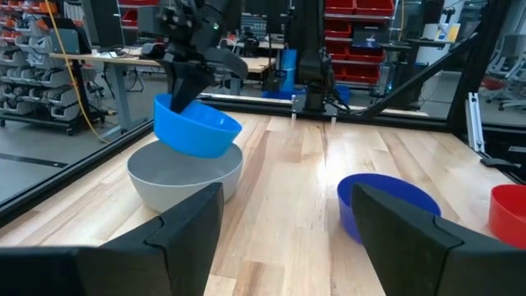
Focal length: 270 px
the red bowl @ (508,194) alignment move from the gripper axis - 0.327 metres to the right, then 0.127 metres down.
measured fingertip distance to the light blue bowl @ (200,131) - 0.220 metres.
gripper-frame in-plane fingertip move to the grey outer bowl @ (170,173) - 0.162 metres to the left, then 0.124 metres down.
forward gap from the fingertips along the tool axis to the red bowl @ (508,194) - 0.228 metres.
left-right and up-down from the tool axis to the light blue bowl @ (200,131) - 0.086 metres to the left, then 0.030 metres down.
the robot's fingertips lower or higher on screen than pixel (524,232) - Higher.
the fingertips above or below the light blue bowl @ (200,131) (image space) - Below.
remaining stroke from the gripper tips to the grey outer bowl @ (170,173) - 0.288 metres.
